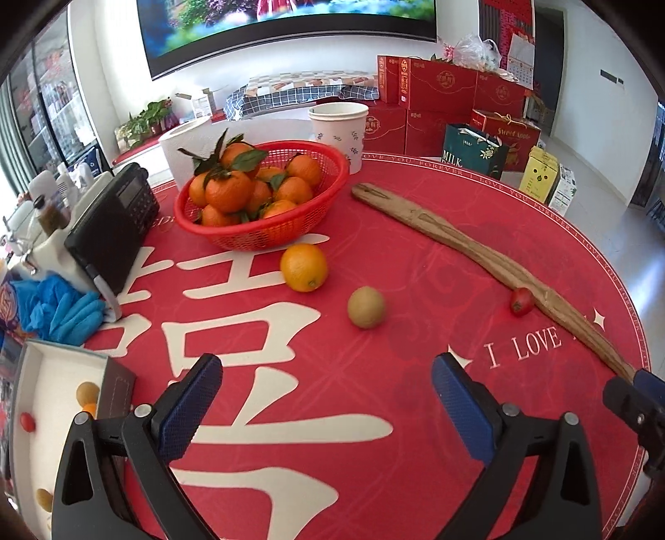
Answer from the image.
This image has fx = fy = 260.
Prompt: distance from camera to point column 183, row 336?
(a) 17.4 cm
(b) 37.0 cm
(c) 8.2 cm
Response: (a)

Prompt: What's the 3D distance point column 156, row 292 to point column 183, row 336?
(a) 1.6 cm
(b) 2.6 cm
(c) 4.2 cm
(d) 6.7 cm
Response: (d)

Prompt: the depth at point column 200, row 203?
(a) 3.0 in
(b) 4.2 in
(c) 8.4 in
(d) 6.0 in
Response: (c)

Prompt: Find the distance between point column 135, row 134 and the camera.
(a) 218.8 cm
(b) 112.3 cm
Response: (b)

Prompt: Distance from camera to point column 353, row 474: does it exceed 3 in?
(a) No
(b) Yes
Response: (b)

